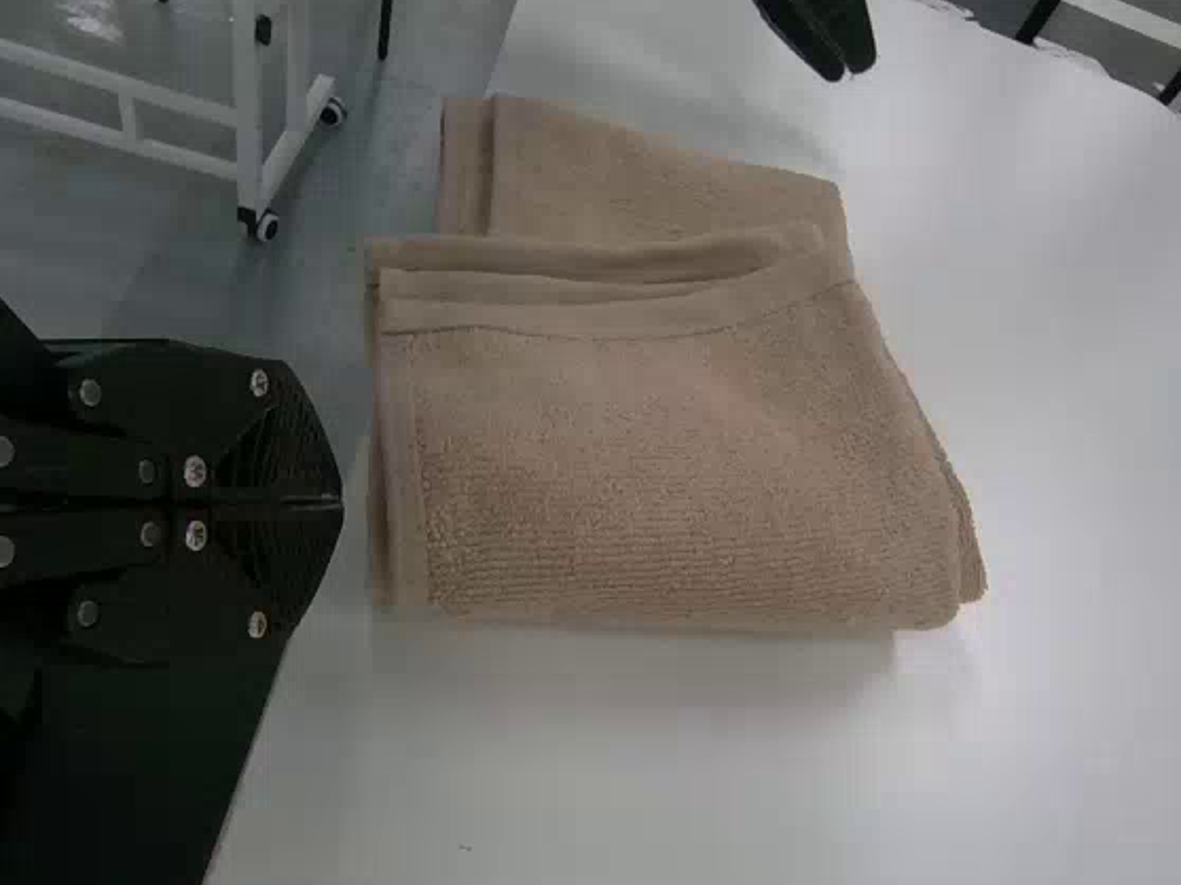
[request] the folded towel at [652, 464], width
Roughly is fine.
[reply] About 18 centimetres
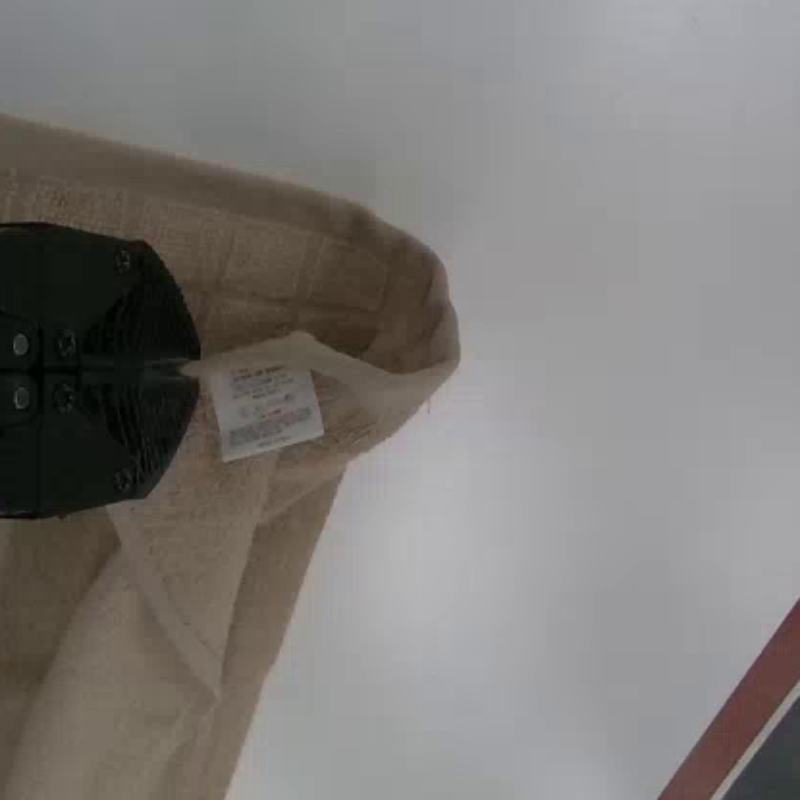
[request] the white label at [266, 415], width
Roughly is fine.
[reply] About 3 centimetres
